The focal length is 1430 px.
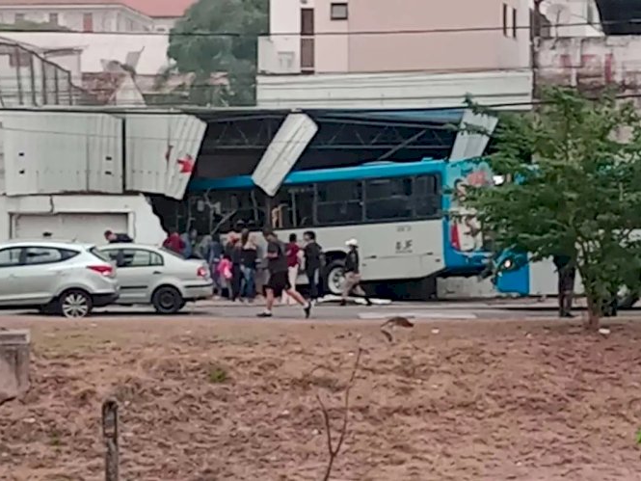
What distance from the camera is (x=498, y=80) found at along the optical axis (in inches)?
1611

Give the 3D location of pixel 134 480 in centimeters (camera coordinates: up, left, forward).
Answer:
(-232, 180, 1383)

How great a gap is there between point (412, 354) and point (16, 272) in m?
10.1

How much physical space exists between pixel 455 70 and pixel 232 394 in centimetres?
2952

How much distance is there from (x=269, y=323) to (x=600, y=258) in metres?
4.57

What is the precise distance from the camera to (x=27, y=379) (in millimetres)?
16010

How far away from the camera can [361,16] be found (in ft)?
166

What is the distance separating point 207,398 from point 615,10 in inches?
1372

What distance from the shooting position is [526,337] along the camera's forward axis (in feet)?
60.0

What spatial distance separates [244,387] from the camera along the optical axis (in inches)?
642

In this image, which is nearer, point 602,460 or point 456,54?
point 602,460

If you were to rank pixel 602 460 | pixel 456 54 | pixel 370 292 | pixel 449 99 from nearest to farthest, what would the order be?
pixel 602 460 < pixel 370 292 < pixel 449 99 < pixel 456 54

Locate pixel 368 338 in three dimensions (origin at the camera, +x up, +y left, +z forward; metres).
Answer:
(-1.24, -0.61, 18.12)

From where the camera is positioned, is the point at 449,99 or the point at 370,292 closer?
the point at 370,292

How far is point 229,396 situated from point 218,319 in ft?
19.7

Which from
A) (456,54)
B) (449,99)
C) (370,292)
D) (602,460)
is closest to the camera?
(602,460)

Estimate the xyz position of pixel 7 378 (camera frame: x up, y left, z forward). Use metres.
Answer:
(-1.53, 3.47, 15.89)

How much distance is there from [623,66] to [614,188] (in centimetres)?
2473

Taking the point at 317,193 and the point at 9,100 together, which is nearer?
the point at 317,193

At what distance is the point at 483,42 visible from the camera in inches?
1921

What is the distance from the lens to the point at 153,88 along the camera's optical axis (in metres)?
60.3

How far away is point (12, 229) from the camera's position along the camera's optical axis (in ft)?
133

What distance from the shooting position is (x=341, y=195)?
111 feet
